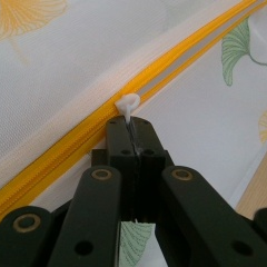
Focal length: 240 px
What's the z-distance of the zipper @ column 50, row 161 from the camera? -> 9.8 cm
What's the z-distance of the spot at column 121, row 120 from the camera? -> 11.7 cm
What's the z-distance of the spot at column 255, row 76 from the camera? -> 21.7 cm
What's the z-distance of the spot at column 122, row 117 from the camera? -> 12.3 cm
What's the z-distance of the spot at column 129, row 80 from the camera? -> 13.8 cm
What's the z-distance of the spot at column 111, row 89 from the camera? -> 12.8 cm
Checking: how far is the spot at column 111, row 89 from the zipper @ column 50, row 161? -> 5.2 cm
